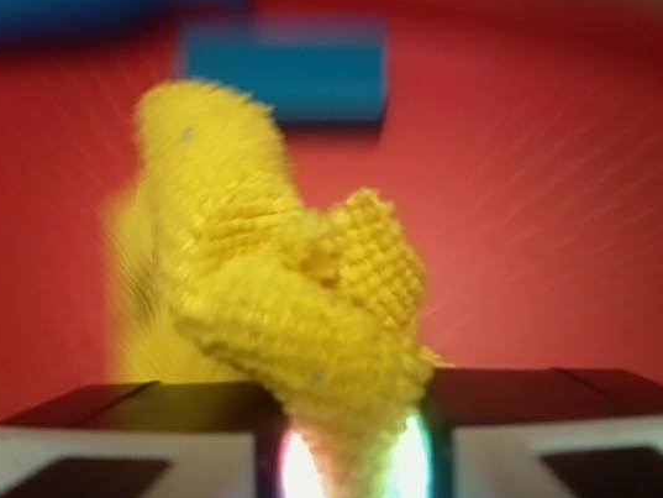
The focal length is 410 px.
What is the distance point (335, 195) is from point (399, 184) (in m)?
0.018

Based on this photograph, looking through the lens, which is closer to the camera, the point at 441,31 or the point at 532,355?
the point at 532,355

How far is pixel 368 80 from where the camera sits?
0.360ft

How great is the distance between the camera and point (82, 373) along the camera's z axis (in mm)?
106

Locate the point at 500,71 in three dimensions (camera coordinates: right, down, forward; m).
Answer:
(0.052, -0.055, 0.123)

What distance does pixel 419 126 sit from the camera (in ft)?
0.392

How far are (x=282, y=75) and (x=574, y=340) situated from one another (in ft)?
0.343

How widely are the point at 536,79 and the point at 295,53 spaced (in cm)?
7.3

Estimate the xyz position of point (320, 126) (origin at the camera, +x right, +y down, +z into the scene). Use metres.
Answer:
(-0.003, -0.036, 0.120)

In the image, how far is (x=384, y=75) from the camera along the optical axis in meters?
0.110

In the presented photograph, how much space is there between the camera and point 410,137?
0.119 metres

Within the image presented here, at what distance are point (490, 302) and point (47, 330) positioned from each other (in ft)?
0.398

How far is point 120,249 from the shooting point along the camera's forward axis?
11.4 centimetres

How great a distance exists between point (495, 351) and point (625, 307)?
0.038 m

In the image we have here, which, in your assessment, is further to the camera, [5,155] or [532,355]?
[5,155]

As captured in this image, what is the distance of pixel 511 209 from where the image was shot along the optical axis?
0.112 meters

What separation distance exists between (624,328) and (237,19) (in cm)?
14.6

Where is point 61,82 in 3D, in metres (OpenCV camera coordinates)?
(-0.089, -0.055, 0.129)

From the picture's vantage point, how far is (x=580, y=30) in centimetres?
12.5

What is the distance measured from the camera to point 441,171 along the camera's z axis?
116 mm
